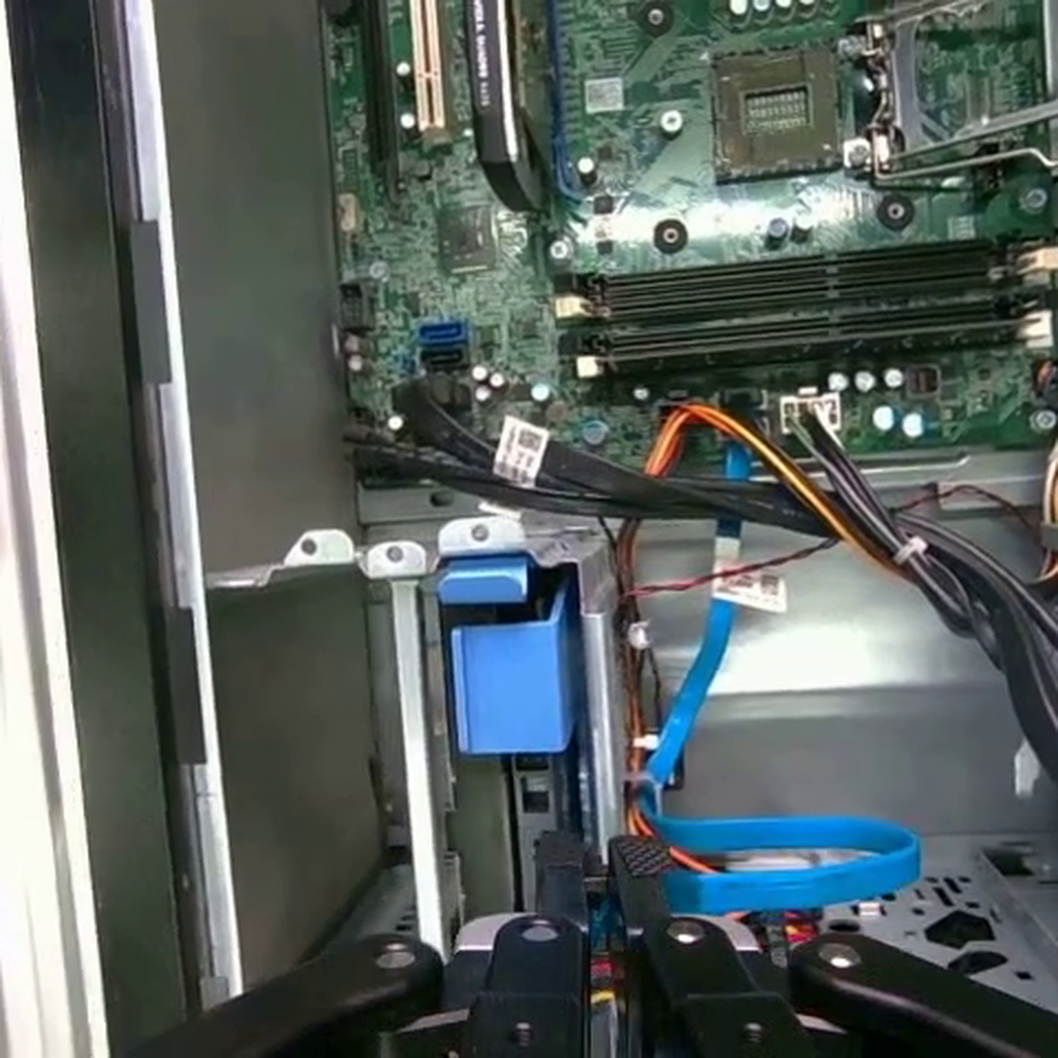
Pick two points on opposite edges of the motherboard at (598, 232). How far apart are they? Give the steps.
Physical span ≈ 24.5 cm
Endpoints: (338, 232), (1056, 232)
Span in the image = 1056 - 338 = 718 px
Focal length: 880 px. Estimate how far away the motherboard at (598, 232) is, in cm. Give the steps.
Distance = focal length × physical span / span in the image = 880 × 24.5 / 718 = 30.0 cm
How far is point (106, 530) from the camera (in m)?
0.17
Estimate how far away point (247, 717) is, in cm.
22.9
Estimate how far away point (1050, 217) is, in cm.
28.4
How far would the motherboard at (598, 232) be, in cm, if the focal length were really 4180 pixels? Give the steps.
Distance = focal length × physical span / span in the image = 4180 × 24.5 / 718 = 142.6 cm
